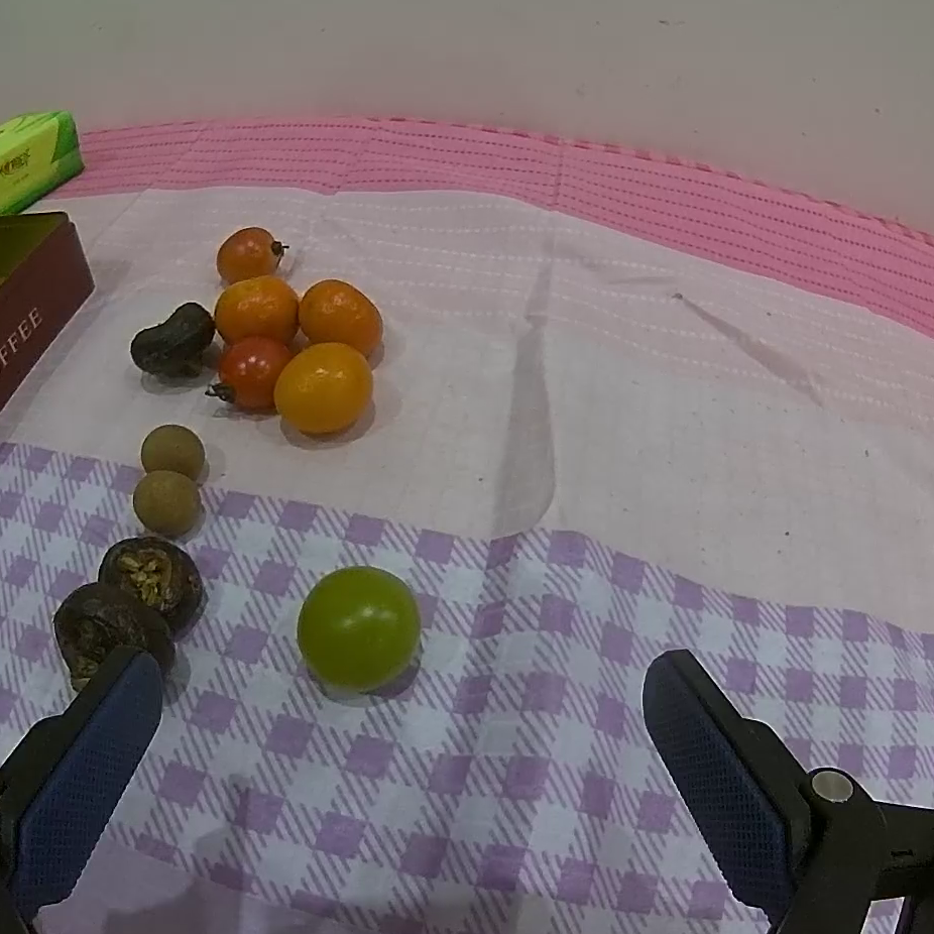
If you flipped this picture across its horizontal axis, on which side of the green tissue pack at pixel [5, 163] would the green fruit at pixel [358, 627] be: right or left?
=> Right
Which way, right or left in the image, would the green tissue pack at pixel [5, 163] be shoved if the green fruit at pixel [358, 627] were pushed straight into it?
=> Left
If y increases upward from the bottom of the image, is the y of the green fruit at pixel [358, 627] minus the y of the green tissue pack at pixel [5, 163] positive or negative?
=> Negative
